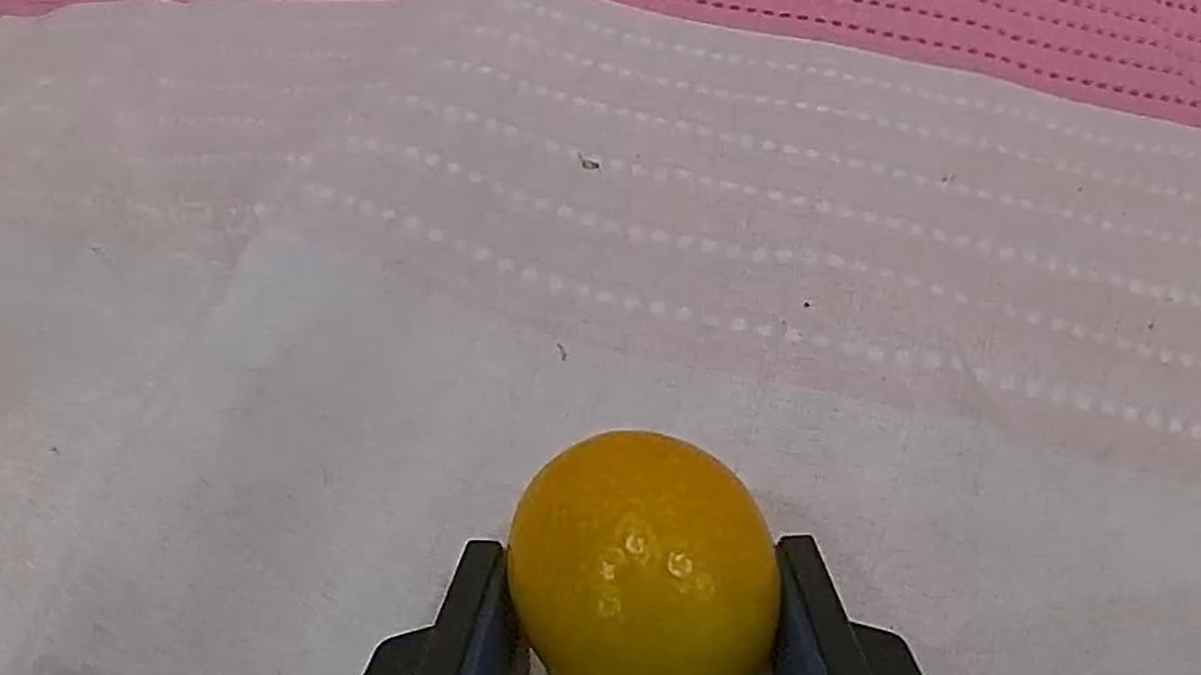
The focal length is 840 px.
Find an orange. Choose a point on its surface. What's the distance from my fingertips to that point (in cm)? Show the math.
Where the fingertips would meet: pixel (642, 584), depth ≈ 12.9 cm
Orange: pixel (639, 594), depth ≈ 9.2 cm
Ahead = object depth − fingertip depth = 9.2 − 12.9 = -3.7 cm
Right of the fingertips ≈ -0.1 cm
Down from the fingertips ≈ -0.9 cm
Straight-line distance = √(ahead² + right² + down²) = √((-3.7)² + (-0.1)² + (-0.9)²) = 3.8 cm
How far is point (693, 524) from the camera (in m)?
0.097
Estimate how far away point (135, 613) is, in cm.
11.9
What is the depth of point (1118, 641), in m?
0.115
